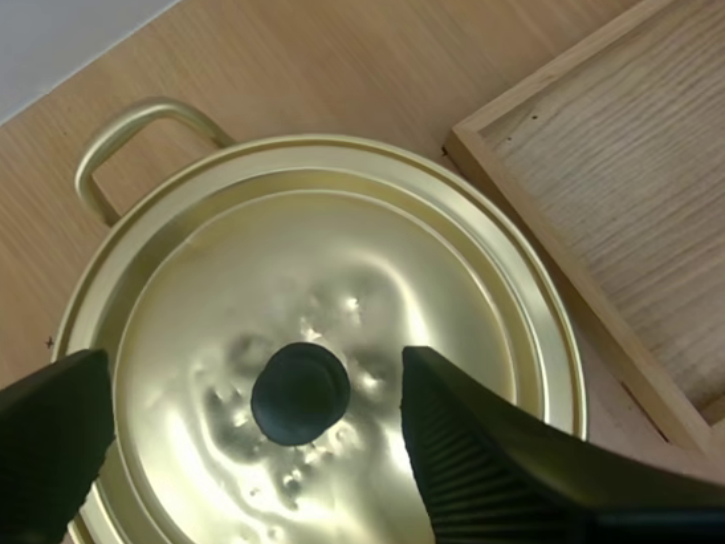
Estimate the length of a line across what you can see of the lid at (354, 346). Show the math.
Actual size ≈ 16.8 cm
Opposite edges: (58, 346), (575, 346)
Apparent size = 575 - 58 = 517 px
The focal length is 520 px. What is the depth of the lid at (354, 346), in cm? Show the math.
Depth = focal length · actual size / apparent size = 520 · 16.8 / 517 = 16.9 cm
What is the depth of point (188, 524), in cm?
16.5
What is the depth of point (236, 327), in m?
0.172
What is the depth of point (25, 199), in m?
0.269
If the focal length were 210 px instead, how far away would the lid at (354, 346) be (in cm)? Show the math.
Depth = focal length · actual size / apparent size = 210 · 16.8 / 517 = 6.8 cm
